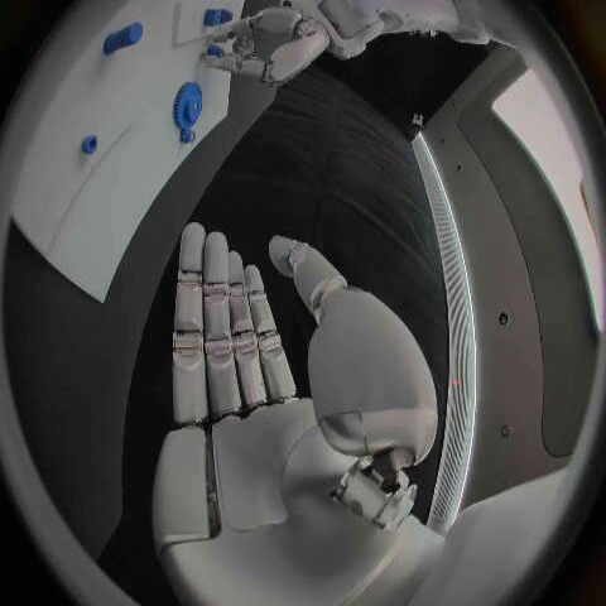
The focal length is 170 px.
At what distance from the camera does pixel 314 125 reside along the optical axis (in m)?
1.121

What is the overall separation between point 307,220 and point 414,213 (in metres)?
1.293

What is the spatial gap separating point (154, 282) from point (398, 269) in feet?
4.127

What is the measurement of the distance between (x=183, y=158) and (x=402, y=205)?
5.500 feet

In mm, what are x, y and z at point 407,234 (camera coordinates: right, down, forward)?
(912, -461, 1209)

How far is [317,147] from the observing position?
1045 millimetres

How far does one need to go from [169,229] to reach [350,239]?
88.2cm

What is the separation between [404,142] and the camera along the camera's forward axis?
2.011 metres

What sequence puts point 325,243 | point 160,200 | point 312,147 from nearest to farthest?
point 160,200 < point 325,243 < point 312,147

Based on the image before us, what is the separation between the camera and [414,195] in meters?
1.511

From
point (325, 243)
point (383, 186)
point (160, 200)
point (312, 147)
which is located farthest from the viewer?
point (383, 186)

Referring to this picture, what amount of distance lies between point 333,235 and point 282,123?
2.759ft

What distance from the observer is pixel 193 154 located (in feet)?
0.799

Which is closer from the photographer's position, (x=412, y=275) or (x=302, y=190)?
(x=302, y=190)

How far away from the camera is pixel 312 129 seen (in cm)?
109.1

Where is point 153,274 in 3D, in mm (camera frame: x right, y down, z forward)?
(-283, -44, 256)

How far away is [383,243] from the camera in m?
1.041

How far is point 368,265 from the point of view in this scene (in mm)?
933

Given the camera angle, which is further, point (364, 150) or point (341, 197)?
point (364, 150)

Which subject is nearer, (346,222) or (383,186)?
(346,222)

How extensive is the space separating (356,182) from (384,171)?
569 millimetres

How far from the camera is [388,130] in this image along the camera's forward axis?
1826mm

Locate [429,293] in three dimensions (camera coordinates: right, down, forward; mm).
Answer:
(1081, -61, 1150)
